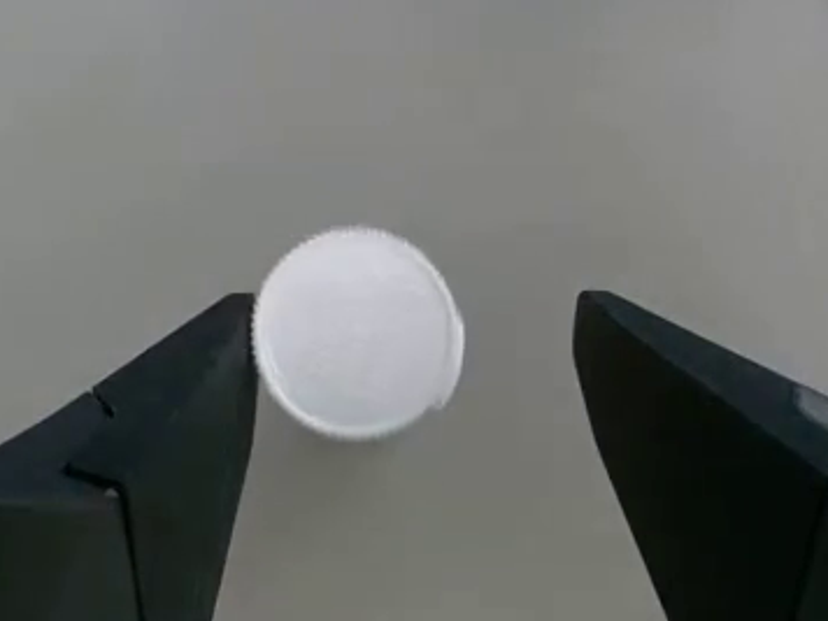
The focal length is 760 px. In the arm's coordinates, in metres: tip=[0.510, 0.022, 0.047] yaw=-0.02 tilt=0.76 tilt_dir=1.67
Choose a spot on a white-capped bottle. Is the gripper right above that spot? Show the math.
White-capped bottle: pixel (357, 331)
Where the gripper would land: (435, 337)
Error right in the image ≈ -0.010 m
Error up in the image ≈ -0.002 m
Image right, in the arm's axes = (cos(yaw), sin(yaw)) = (cos(-0.02), sin(-0.02)) = (1.000, -0.020)
Image up, in the arm's axes = (-sin(yaw), cos(yaw)) = (0.020, 1.000)
Move = error right × image right + error up × image up = -0.010 × (1.000, -0.020) + (-0.002) × (0.020, 1.000) = (-0.010, -0.002) m
Goal = tip + move = (0.510, 0.022) + (-0.010, -0.002) = (0.500, 0.020) m
Length of the move = √((-0.010)² + (-0.002)²) = 0.010 m
Lined up (within 0.02 m)? 0.010 < 0.02, so yes
